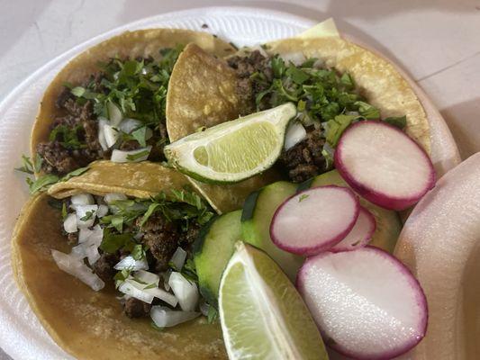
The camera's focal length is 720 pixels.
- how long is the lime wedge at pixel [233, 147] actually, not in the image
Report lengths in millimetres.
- 48 millimetres
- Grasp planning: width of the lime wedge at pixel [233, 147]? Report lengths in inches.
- 0.9 inches
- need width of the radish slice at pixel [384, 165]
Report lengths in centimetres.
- 3.7 centimetres
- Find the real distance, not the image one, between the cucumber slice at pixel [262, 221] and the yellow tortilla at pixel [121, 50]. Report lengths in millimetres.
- 117 millimetres
